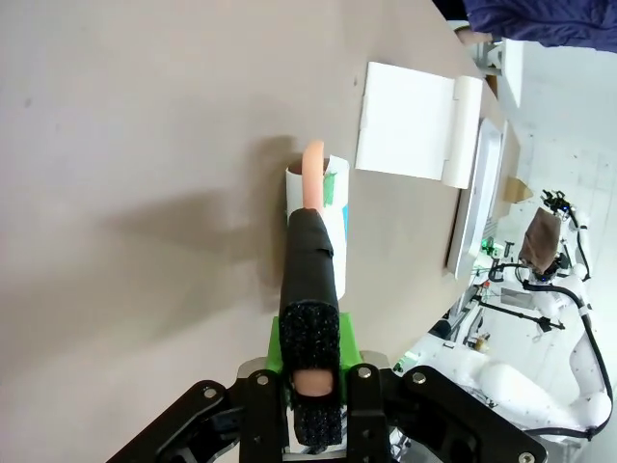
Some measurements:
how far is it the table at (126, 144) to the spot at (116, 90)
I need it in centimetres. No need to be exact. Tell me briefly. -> Estimated: 3 cm.
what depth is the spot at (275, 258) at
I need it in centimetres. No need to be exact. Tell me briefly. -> It's roughly 26 cm from the lens.
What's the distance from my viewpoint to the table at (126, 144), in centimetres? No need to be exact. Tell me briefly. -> Estimated at 15 cm.
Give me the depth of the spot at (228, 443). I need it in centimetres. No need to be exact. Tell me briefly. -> 10 cm, roughly.
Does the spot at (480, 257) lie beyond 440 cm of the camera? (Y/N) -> N
